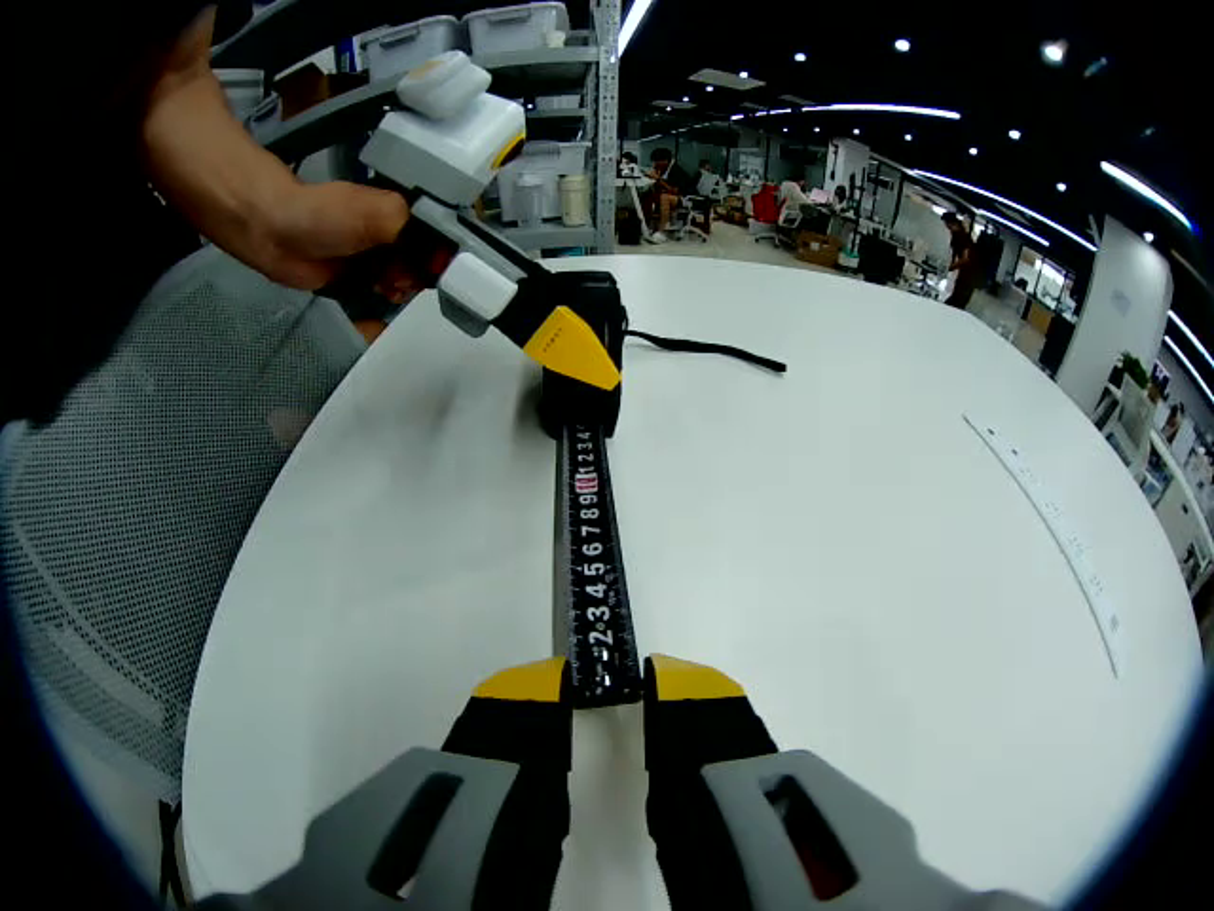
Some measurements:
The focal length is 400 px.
With fake shallow focus locked on the nearest part of the scene, which of the thin black strap at (655, 340) or the tape measure at (592, 589) would look crisper?
Answer: the tape measure
With depth measured from the camera, does `depth(the tape measure at (592, 589)) < depth(the thin black strap at (655, 340))` hold?
Answer: yes
If the screen darkens row by row starting at the bottom, which of the thin black strap at (655, 340) or the tape measure at (592, 589) goes dark first?
Answer: the tape measure
